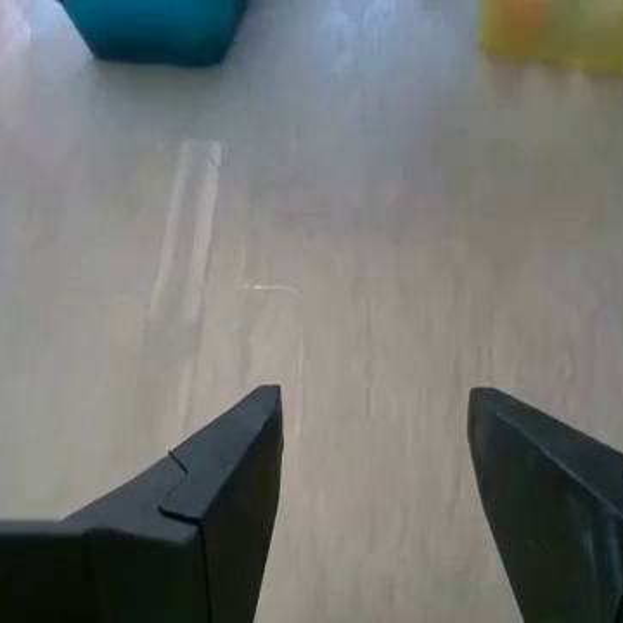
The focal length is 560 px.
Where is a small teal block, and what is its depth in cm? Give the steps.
Location: (135, 32)
Endpoints: (78, 32), (236, 32)
Apparent size = 236 - 78 = 158 px
True size: about 11.6 cm
Depth = focal length * true size / apparent size = 560 * 11.6 / 158 = 41.1 cm
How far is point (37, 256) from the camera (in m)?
0.341
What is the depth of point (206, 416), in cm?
28.4
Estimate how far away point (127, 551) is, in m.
0.044
